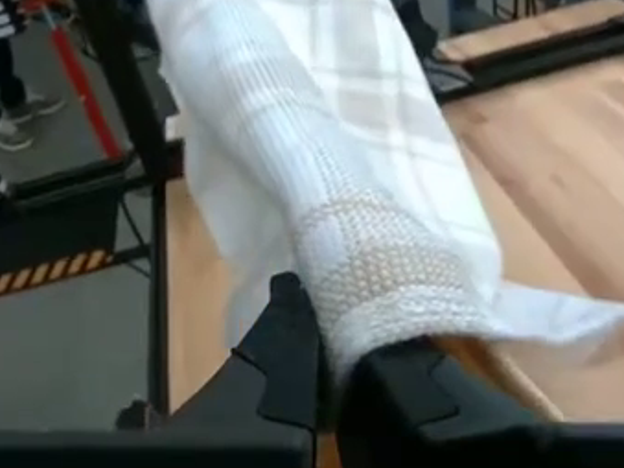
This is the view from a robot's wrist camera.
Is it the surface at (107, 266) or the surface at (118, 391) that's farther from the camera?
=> the surface at (107, 266)
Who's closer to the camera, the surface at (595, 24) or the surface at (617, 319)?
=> the surface at (617, 319)
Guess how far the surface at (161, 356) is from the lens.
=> 0.583 m
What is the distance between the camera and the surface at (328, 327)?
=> 0.089 m
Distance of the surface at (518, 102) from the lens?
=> 0.798 m
